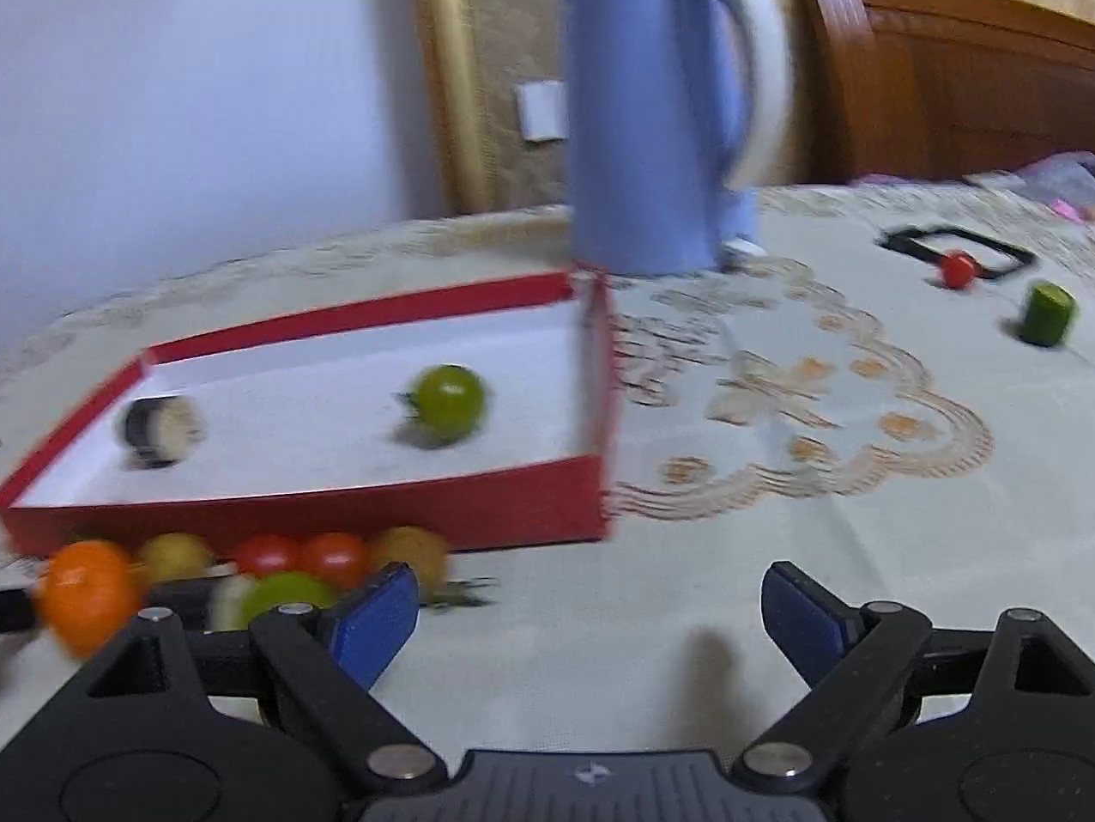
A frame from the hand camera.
Q: With y measured downward from the top of the image, whose center has the lower y number, the green tomato seen at (448, 394) or the small red tomato seen at (271, 553)?
A. the green tomato
B. the small red tomato
A: A. the green tomato
Q: Which is safer from a crop that removes the bottom part of the photo, the small red tomato seen at (271, 553) or the blue kettle?
A. the blue kettle
B. the small red tomato
A: A. the blue kettle
Q: If each had a box made to fit it snugly and you swapped their boxes, which would not fit in its new box, the blue kettle or the green tomato seen at (448, 394)?
A. the blue kettle
B. the green tomato
A: A. the blue kettle
Q: If the gripper always grabs whichever remaining object is closest to the camera, would it grab the blue kettle earlier than the small red tomato seen at (271, 553)?
A. no
B. yes
A: A. no
Q: If depth keying removed only the more distant of the small red tomato seen at (271, 553) and the blue kettle, would the blue kettle stay in the picture?
A. yes
B. no
A: B. no
Q: Of the two ends of the x-interval covering the small red tomato seen at (271, 553) and the blue kettle, which, right or left, is set by the blue kettle?
A. right
B. left
A: A. right
